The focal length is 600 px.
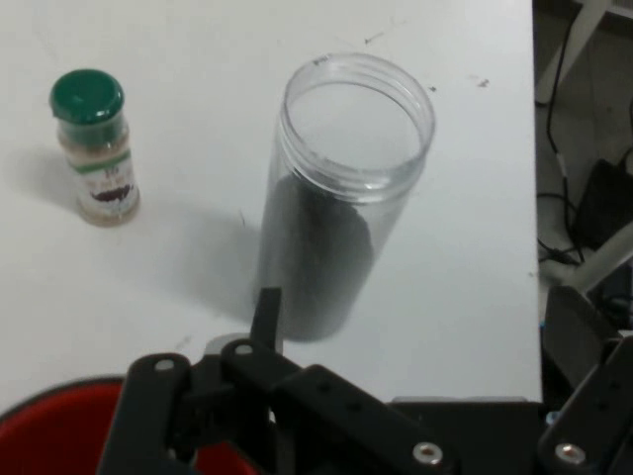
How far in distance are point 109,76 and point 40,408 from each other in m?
0.171

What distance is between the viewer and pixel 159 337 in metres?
0.359

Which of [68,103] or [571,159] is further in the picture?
[571,159]

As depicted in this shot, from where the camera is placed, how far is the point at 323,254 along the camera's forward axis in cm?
27.9

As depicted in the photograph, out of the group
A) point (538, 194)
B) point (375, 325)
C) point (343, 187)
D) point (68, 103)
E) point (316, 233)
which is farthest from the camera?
point (538, 194)

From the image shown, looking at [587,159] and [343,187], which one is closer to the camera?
[343,187]

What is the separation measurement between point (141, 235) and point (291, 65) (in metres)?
0.190

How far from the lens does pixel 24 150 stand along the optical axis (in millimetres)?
410

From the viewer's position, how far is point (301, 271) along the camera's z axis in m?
0.298

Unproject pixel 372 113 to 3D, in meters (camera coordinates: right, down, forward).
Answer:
(0.022, -0.050, 0.243)

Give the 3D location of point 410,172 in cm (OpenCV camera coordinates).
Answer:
(3.7, -2.5, 23.8)

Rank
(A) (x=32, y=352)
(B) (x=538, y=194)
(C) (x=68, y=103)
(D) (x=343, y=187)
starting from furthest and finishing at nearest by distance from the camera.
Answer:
1. (B) (x=538, y=194)
2. (A) (x=32, y=352)
3. (C) (x=68, y=103)
4. (D) (x=343, y=187)

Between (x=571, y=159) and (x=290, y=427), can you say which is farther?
(x=571, y=159)

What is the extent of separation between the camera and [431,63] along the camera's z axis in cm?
50.8

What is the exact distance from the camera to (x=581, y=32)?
110.3cm

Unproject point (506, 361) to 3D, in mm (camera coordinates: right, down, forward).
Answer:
(120, 80, 383)

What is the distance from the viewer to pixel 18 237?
1.240 ft

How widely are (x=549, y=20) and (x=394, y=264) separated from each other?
1.184m

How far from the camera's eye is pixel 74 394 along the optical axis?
0.912ft

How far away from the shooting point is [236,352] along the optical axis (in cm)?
13.8

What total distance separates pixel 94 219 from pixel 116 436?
0.990ft

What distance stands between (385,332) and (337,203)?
163 mm

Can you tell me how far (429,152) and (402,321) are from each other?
143 mm
